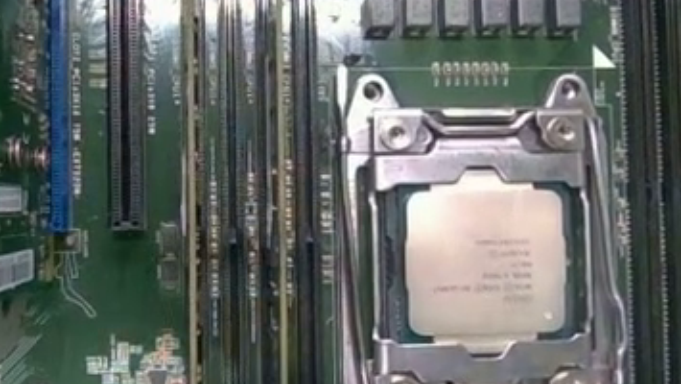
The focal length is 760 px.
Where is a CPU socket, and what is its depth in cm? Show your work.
Location: (478, 304)
Edges: (338, 261), (612, 261)
Apparent span = 612 − 338 = 274 px
Physical span ≈ 7.6 cm
Depth = focal length × physical span / apparent span = 760 × 7.6 / 274 = 21.1 cm
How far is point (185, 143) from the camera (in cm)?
20.0
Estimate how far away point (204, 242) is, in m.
0.206
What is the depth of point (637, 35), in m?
0.211
